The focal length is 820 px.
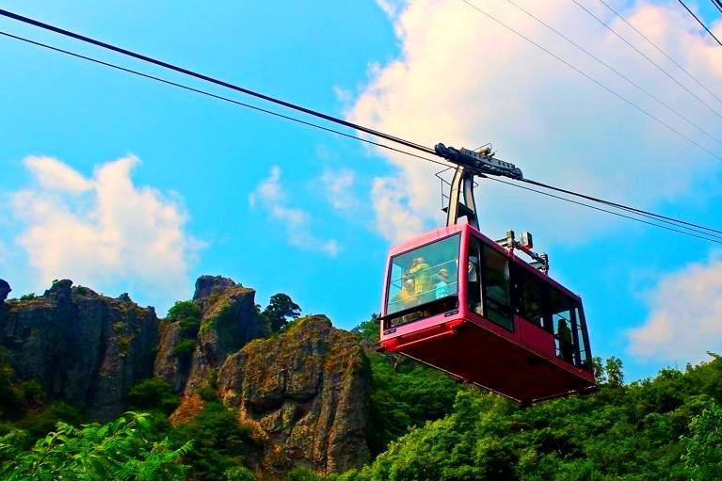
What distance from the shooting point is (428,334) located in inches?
523

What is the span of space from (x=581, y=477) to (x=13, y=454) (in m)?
20.3

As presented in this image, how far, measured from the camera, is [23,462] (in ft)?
28.4

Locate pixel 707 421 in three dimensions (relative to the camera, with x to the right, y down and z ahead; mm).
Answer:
(8433, 4401, 19725)

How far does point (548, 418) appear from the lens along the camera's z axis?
112 feet

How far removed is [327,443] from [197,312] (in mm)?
27437

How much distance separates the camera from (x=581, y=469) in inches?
1042

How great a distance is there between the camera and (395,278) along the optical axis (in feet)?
46.8

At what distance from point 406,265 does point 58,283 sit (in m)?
56.2

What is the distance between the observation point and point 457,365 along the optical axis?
1429 centimetres

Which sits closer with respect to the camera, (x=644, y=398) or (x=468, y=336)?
(x=468, y=336)

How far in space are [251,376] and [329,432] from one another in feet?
29.1

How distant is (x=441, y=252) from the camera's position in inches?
541

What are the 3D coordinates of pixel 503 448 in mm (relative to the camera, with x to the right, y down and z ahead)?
(5187, 7593, 29636)

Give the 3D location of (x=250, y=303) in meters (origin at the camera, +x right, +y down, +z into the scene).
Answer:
(-9.79, 5.62, 72.62)

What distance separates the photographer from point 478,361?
46.7ft

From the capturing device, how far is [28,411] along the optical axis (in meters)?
56.6

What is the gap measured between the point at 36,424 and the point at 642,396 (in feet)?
126

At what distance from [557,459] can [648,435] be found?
3.99 meters

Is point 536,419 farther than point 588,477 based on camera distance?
Yes

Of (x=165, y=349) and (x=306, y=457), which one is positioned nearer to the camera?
(x=306, y=457)

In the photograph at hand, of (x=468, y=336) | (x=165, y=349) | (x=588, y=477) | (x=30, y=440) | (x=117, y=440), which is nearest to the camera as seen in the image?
(x=117, y=440)

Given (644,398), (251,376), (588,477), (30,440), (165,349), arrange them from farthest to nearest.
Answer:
(165,349) → (251,376) → (30,440) → (644,398) → (588,477)
